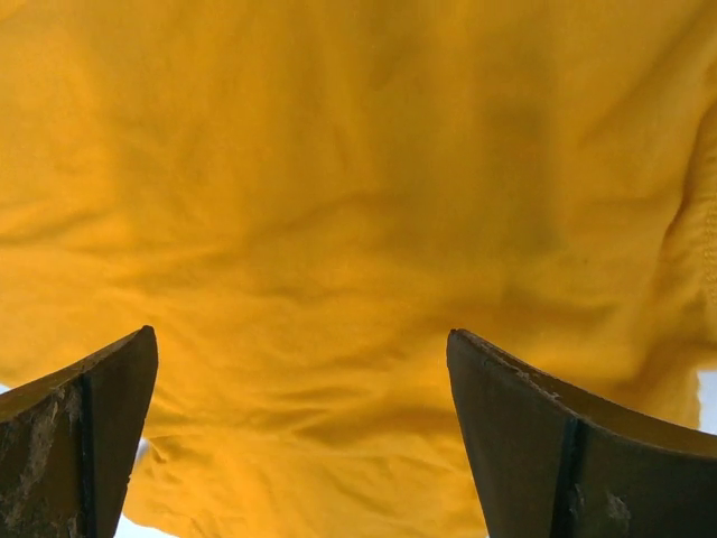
For this image, determine the depth of point x=132, y=48. (Unit: centimeters) Answer in JSON. Answer: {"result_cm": 16.8}
Point x=66, y=471 and point x=361, y=223: which is further from the camera? Answer in JSON. Answer: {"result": "point x=361, y=223"}
So which is further, point x=54, y=340 or point x=211, y=192? Answer in JSON. Answer: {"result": "point x=54, y=340"}
What depth does the camera see point x=409, y=174 at? (Unit: centimeters) Answer in JSON. Answer: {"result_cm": 16.7}
Estimate the true distance between point x=66, y=471 and point x=276, y=198. (Unit: centimeters) Answer in JSON. Answer: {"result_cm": 11.7}
distance camera point x=276, y=198
(Unit: centimeters) Answer in JSON. Answer: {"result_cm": 18.2}
